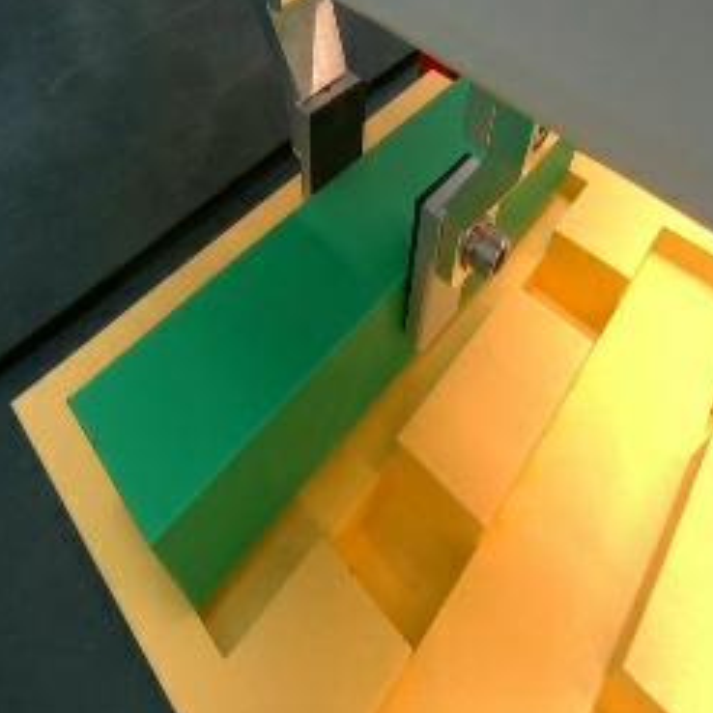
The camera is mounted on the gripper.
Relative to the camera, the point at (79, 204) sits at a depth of 23.2 centimeters.
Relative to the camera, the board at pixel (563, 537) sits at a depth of 13.7 centimeters.
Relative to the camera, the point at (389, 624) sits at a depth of 11.6 centimeters.
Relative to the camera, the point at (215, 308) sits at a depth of 11.5 centimeters.
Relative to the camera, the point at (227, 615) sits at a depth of 12.7 centimeters.
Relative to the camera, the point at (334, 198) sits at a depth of 13.5 centimeters.
